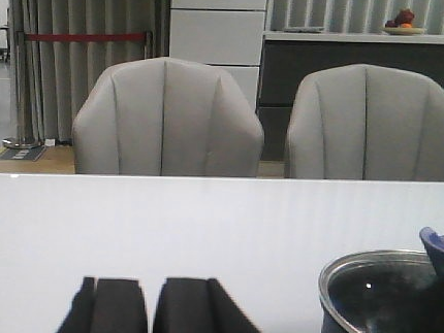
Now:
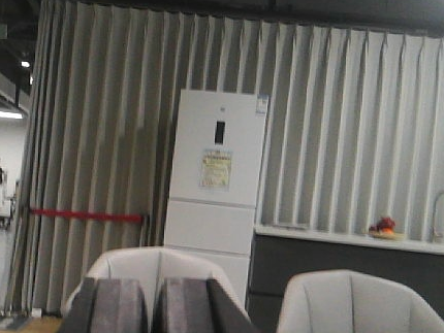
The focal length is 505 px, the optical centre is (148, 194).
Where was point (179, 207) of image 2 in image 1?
[182, 17]
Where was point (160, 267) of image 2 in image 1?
[166, 76]
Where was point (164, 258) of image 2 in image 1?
[170, 67]
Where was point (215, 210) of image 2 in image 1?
[222, 18]
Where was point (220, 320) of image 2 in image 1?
on the gripper
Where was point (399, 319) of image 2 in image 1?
[413, 108]
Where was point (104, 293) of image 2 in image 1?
on the gripper
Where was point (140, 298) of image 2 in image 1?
on the gripper
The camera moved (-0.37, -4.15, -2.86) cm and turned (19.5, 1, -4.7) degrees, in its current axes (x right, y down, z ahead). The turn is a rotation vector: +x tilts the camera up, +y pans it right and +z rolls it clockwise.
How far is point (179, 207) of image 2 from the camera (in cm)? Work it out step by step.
Match in image 1: (182, 17)
Lens distortion: small
Corrected for the turn = (182, 17) rotated by (-19.5, -1, 4.7) degrees = (178, 198)
Parallax in y = 198 − 207 = -9 px, too small to triangulate
Depth by eye ≈ 307.7 cm
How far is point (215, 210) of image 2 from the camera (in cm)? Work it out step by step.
Match in image 1: (222, 18)
Lens distortion: small
Corrected for the turn = (222, 18) rotated by (-19.5, -1, 4.7) degrees = (216, 202)
Parallax in y = 202 − 210 = -8 px, too small to triangulate
Depth by eye ≈ 304.6 cm
